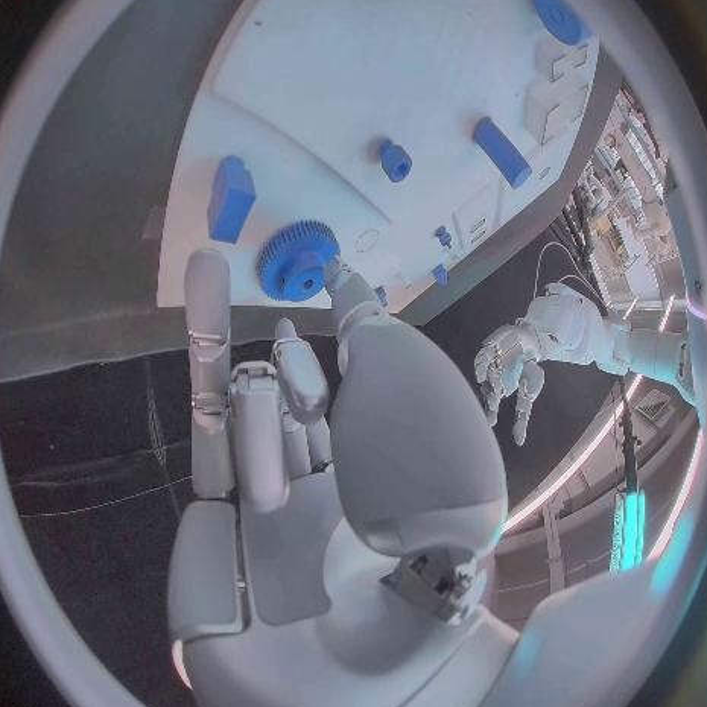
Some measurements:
> Give the pixel coordinates of a gear. Don't guess: give 'none' if it isn't shown.
(298,265)
> Check whether the distance from the camera to the spot at (517,239) exceeds 27 cm. True or false?
True.
> Quick one: depth of the spot at (412,131)?
7.7 cm.
